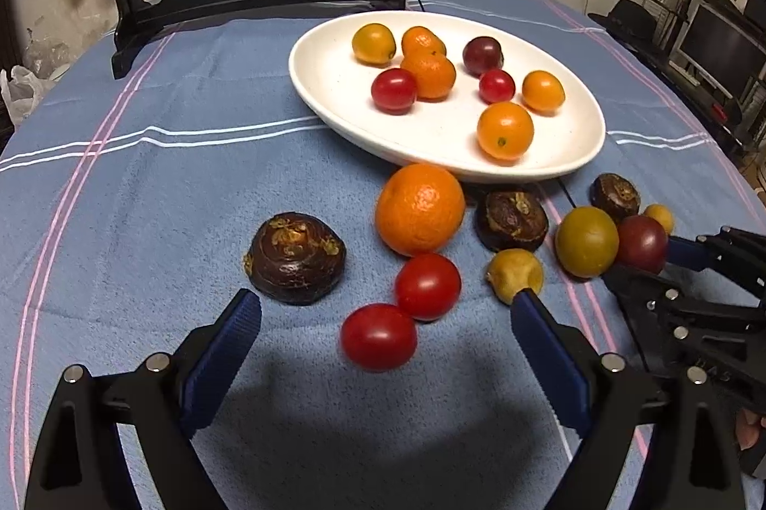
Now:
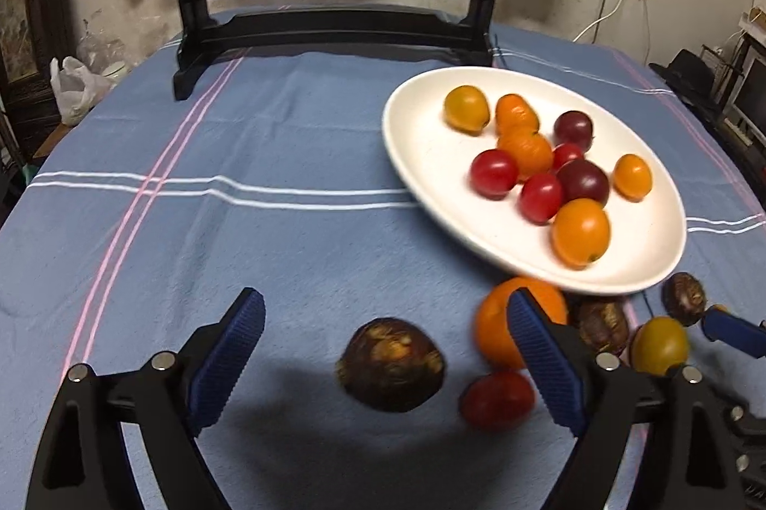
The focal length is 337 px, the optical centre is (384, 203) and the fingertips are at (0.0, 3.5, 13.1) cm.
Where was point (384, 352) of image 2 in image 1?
[281, 238]
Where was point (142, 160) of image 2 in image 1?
[86, 129]
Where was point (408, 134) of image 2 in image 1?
[315, 70]
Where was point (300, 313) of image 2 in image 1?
[217, 224]
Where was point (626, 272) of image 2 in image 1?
[534, 162]
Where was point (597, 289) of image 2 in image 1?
[499, 172]
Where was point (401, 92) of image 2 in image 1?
[309, 36]
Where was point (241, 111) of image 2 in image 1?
[173, 75]
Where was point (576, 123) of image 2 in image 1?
[484, 46]
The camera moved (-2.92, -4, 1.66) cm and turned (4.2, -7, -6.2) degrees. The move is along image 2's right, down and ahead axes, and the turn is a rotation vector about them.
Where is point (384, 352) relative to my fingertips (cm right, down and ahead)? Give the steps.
Match in image 1: (281, 238)
Lens distortion: too large to triangulate
Depth ~ 13.0 cm
Right of the camera ~ 0.0 cm
Down from the camera ~ 6.2 cm
From the fingertips = (right, down, depth) - fingertips = (0.0, 6.2, 13.0) - (0.0, 3.5, 13.1) = (0.0, 2.7, -0.1) cm
Between the fingers? no
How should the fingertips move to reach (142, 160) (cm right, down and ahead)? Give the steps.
Match in image 1: (86, 129)
Lens distortion: too large to triangulate
Depth ~ 22.4 cm
Right of the camera ~ -20.0 cm
Down from the camera ~ -3.6 cm
From the fingertips = (right, down, depth) - fingertips = (-20.0, -3.6, 22.4) - (0.0, 3.5, 13.1) = (-20.0, -7.1, 9.3) cm
Between the fingers? no
